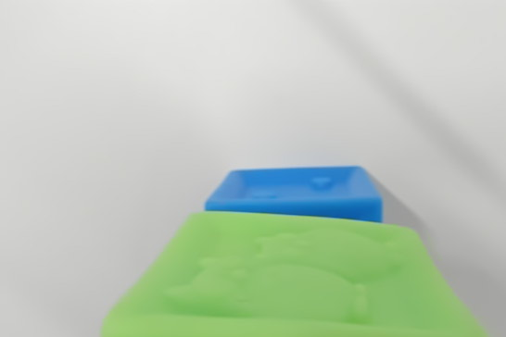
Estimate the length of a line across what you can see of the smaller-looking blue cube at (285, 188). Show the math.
Real size ≈ 5.6 cm
Edge pixels: (219, 184), (382, 195)
Apparent size = √((382 - 219)² + (195 - 184)²) = 163 px
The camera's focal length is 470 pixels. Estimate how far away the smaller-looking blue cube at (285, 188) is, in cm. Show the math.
Distance from the camera = focal length × real size / apparent size = 470 × 5.6 / 163 = 16.1 cm
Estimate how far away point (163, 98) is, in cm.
18.0
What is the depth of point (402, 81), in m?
0.18
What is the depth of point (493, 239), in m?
0.20
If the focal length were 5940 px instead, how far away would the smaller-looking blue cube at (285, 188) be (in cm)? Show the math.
Distance from the camera = focal length × real size / apparent size = 5940 × 5.6 / 163 = 204.1 cm
